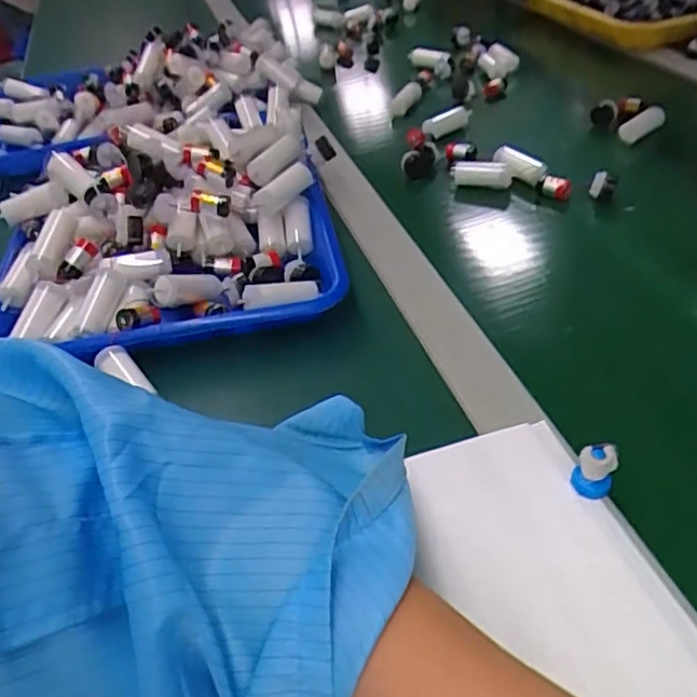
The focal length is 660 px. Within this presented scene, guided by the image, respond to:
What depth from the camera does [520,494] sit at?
13.41 inches

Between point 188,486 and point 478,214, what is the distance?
45.2 centimetres

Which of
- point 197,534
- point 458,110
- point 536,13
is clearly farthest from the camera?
point 536,13

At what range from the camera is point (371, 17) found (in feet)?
3.097

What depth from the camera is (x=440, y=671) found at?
210mm

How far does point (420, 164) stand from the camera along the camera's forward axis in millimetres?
624

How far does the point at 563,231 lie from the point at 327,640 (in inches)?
18.10

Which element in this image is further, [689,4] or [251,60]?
[689,4]

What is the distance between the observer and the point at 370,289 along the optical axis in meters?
0.472

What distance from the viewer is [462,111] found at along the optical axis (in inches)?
26.85

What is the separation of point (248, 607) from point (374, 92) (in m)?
0.803

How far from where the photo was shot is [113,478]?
0.725 ft

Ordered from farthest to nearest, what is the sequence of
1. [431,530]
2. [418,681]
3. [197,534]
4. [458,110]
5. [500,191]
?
[458,110] → [500,191] → [431,530] → [197,534] → [418,681]

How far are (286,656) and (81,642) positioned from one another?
6.4cm

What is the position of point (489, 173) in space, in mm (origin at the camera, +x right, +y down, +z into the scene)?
(124, -154, 580)

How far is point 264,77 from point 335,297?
1.154ft

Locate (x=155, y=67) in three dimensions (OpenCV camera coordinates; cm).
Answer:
(-19.5, -28.4, 66.8)

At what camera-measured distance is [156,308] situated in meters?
0.429

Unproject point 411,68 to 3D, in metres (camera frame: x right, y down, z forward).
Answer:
(0.078, -0.346, 0.816)

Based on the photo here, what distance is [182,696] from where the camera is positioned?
8.47 inches

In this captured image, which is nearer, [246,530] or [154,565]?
[154,565]

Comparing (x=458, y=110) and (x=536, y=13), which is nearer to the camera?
(x=458, y=110)

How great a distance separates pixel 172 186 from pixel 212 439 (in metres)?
0.320
